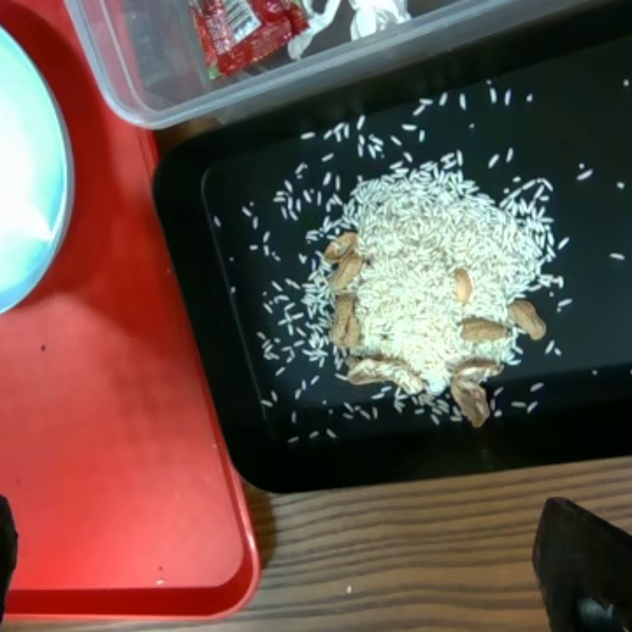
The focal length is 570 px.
- tool-frame planar gripper move to the black tray at x=604, y=62 (m): right 0.14; up 0.07
- measured fingertip distance to the red tray at x=39, y=404 (m): 0.32
- remaining stroke from the gripper tips to the black tray at x=604, y=62 (m): 0.20
